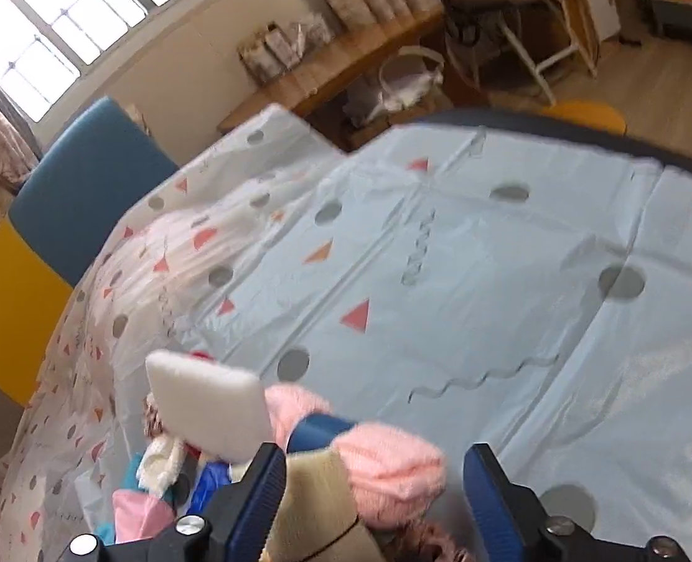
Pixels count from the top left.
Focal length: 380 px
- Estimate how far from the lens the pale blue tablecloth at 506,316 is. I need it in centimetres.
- 21.2 cm
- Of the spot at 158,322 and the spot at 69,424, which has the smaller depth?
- the spot at 158,322
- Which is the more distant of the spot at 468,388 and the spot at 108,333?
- the spot at 108,333
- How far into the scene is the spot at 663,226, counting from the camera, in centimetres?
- 18.2 cm
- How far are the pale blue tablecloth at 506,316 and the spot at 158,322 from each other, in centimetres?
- 34.6 cm
